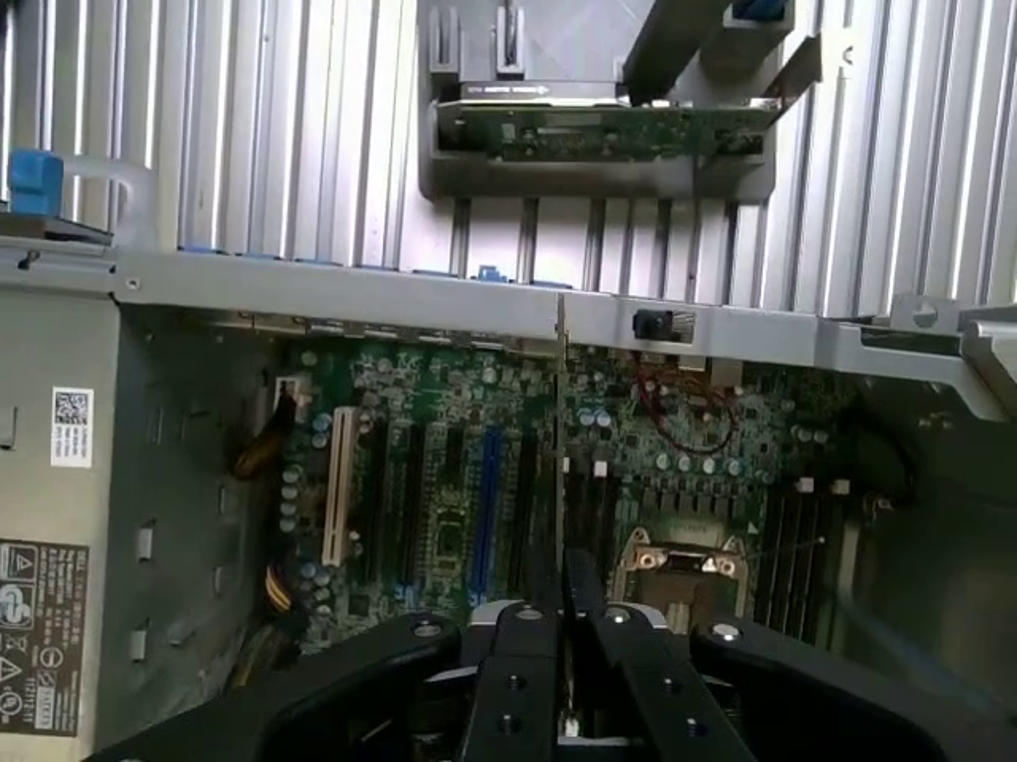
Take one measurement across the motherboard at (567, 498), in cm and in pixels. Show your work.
True size ~ 27.7 cm
Endpoints: (278, 494), (766, 502)
Apparent size = sqrt((766 - 278)**2 + (502 - 494)**2) = 488 px
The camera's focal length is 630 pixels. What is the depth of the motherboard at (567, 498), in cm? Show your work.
Distance = focal length * true size / apparent size = 630 * 27.7 / 488 = 35.8 cm
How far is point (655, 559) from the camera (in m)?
0.359
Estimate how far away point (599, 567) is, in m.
0.357
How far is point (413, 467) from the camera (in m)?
0.351
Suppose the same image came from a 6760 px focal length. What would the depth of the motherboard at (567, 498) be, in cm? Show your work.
Distance = focal length * true size / apparent size = 6760 * 27.7 / 488 = 383.7 cm
